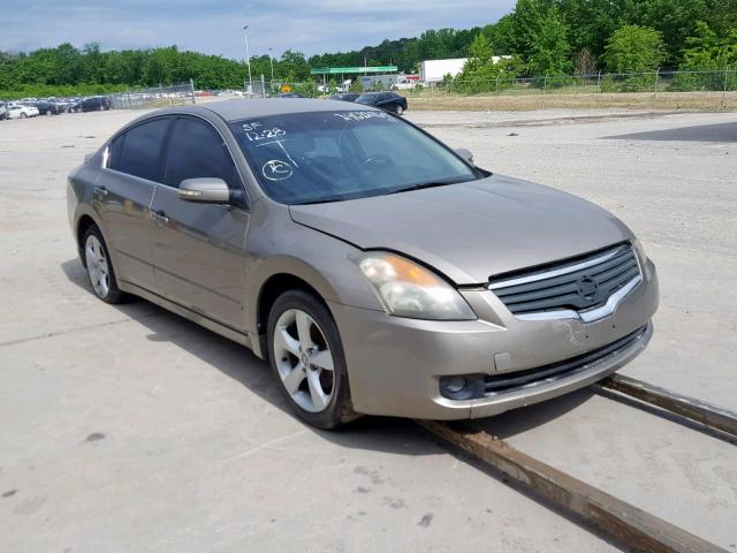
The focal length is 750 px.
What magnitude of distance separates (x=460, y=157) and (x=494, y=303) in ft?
7.09

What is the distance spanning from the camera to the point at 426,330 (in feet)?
10.5

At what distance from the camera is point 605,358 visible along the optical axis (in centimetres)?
362

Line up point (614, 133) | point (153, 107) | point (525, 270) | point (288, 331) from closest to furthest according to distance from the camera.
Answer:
point (525, 270)
point (288, 331)
point (614, 133)
point (153, 107)

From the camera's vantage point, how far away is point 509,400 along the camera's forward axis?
10.8 feet

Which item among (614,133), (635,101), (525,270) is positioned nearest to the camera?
(525,270)

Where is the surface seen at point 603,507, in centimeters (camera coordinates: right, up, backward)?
(88, -87, -280)

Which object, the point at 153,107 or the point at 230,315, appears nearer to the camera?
the point at 230,315

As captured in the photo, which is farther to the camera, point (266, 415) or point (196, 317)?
point (196, 317)

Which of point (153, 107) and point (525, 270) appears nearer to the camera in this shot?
point (525, 270)

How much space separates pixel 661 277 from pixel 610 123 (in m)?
22.2

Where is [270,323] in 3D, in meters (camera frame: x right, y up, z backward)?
(-0.53, -0.25, -4.02)

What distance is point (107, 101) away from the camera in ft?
227

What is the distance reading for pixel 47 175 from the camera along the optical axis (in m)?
16.5

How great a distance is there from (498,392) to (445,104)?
48.0 meters

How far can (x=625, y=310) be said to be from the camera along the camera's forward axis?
11.9 ft

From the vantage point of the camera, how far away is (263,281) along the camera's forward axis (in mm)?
3990

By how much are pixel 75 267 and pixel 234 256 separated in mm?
4241

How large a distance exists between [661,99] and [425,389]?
41870mm

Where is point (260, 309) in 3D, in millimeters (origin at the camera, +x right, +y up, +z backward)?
(-596, -182, -4129)

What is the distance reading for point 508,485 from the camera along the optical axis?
128 inches

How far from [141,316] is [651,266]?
3898 millimetres

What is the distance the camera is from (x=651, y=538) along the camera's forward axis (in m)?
2.62
